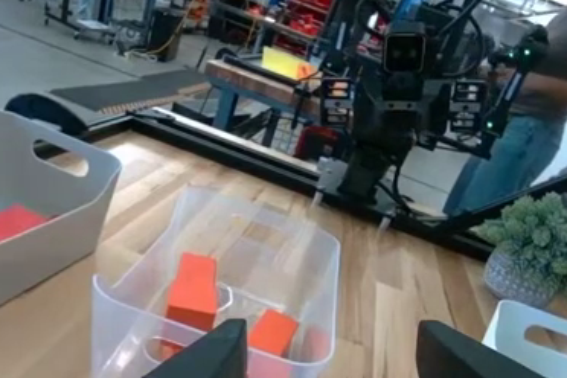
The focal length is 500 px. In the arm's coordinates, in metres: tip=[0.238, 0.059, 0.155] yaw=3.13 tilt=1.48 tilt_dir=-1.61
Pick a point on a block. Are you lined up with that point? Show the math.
Block: pixel (16, 218)
Going straight down, the gripper lands: below the image
Offset right in the image ≈ -0.190 m
Offset up in the image ≈ 0.253 m
Image right, in the arm's axes = (cos(yaw), sin(yaw)) = (cos(3.13), sin(3.13)) = (-1.000, 0.012)
Image up, in the arm's axes = (-sin(yaw), cos(yaw)) = (-0.012, -1.000)
Move = offset right × image right + offset up × image up = -0.190 × (-1.000, 0.012) + 0.253 × (-0.012, -1.000) = (0.187, -0.255) m
New position = tip + move = (0.238, 0.059) + (0.187, -0.255) = (0.425, -0.196) m
Length of the move = √(0.187² + (-0.255)²) = 0.316 m
Lined up (within 0.02 m)? 0.316 ≥ 0.02, so no
